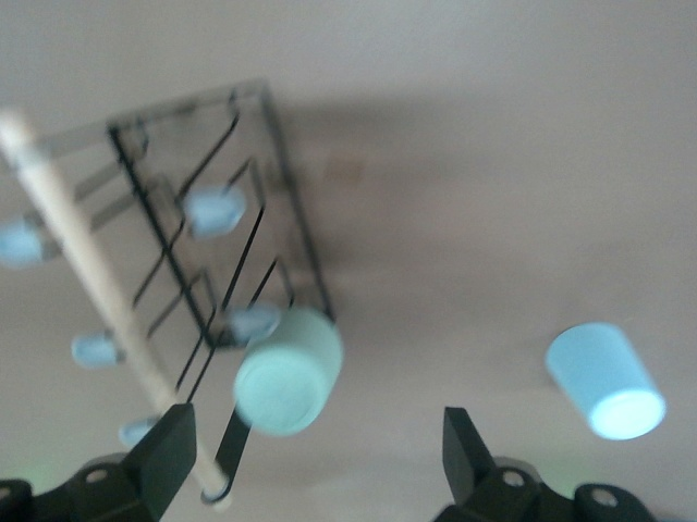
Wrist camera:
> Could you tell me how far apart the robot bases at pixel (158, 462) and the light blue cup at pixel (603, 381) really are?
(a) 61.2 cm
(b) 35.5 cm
(b)
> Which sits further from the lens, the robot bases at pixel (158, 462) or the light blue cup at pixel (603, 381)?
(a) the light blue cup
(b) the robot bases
(a)
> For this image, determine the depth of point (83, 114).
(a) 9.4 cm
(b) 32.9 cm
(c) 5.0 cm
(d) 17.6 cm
(b)
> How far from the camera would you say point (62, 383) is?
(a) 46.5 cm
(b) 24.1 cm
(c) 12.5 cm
(a)
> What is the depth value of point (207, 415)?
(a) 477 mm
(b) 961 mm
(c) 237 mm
(a)
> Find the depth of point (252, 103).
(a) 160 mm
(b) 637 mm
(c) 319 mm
(c)
